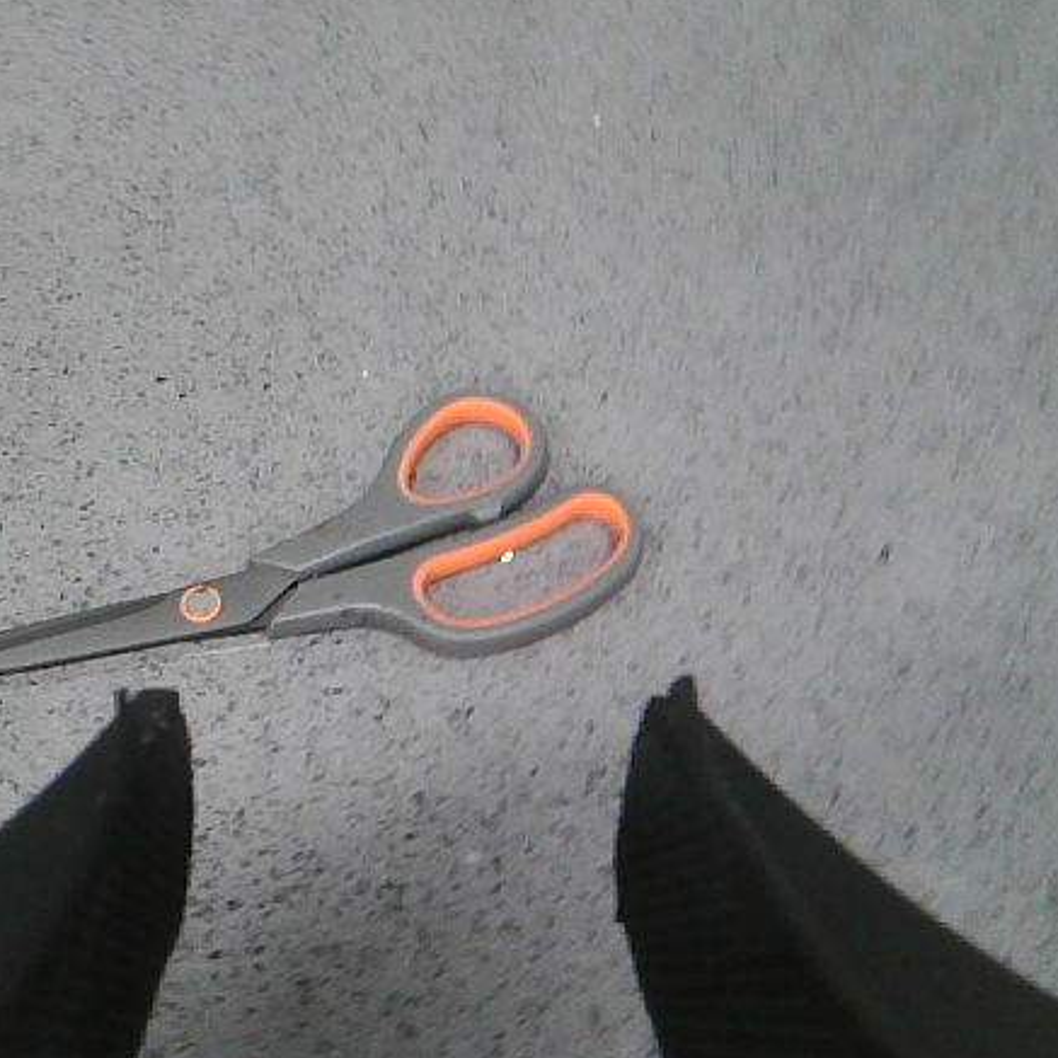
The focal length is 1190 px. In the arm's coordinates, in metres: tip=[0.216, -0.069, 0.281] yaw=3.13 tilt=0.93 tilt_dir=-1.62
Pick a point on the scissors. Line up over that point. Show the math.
Scissors: pixel (364, 570)
Where the gripper would land: (338, 1020)
Offset right in the image ~ 0.000 m
Offset up in the image ~ 0.106 m
Image right, in the arm's axes = (cos(yaw), sin(yaw)) = (cos(3.13), sin(3.13)) = (-1.000, 0.012)
Image up, in the arm's axes = (-sin(yaw), cos(yaw)) = (-0.012, -1.000)
Move = offset right * image right + offset up * image up = 0.000 * (-1.000, 0.012) + 0.106 * (-0.012, -1.000) = (-0.001, -0.106) m
Target = tip + move = (0.216, -0.069) + (-0.001, -0.106) = (0.215, -0.175) m
Distance to move = sqrt((-0.001)**2 + (-0.106)**2) = 0.106 m
Lined up already (within 0.02 m)? 0.106 >= 0.02, so no
